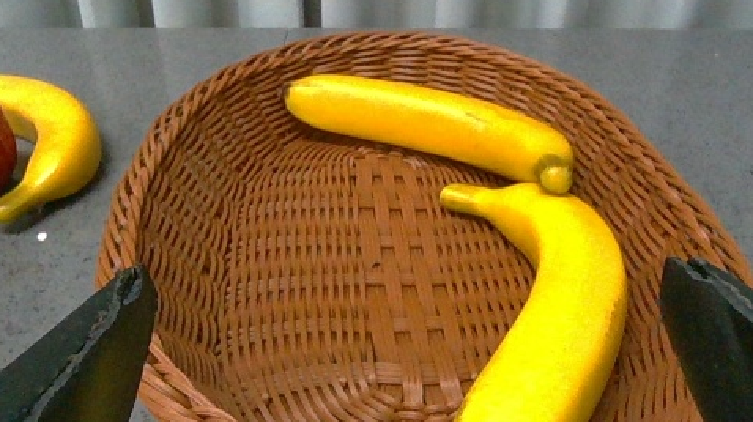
The width of the banana at (479, 133) is 0.039 metres.
The overall length of the banana at (479, 133) works out to 0.177 metres.
Looking at the banana at (479, 133) and the basket at (334, 309), the camera sits closer to the basket.
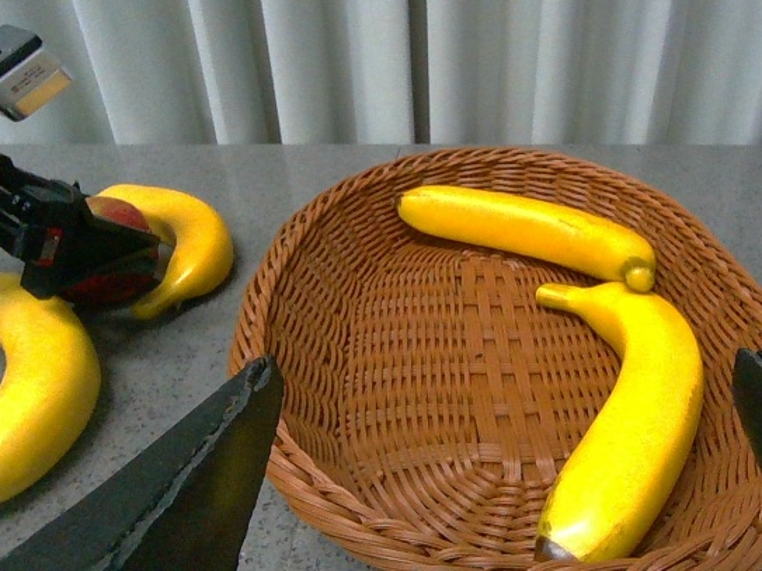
Looking at the banana at (571, 237) and the basket at (439, 401), the camera sits closer to the basket.
